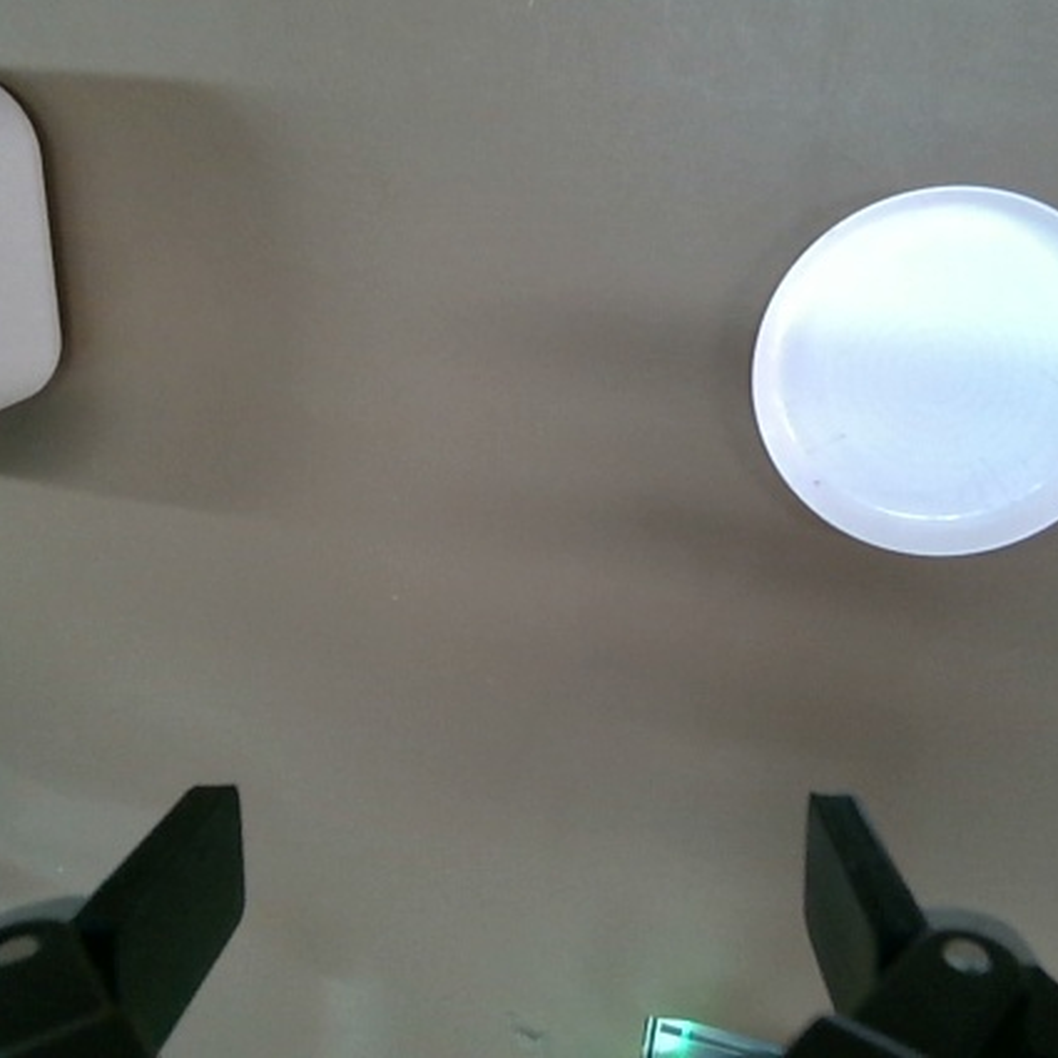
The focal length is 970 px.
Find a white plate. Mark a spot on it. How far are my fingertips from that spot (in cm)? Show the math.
Where the fingertips would meet: pixel (533, 815), depth ~ 16.4 cm
White plate: pixel (952, 374), depth ~ 48.4 cm
Forward = object depth - fingertip depth = 48.4 - 16.4 = 32.0 cm
Right of the fingertips ~ 19.0 cm
Down from the fingertips ~ -10.5 cm
Total distance = sqrt(forward**2 + right**2 + down**2) = sqrt(32.0**2 + 19.0**2 + (-10.5)**2) = 38.7 cm
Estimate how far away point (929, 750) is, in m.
0.547
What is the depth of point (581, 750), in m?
0.602
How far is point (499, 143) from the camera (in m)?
0.508
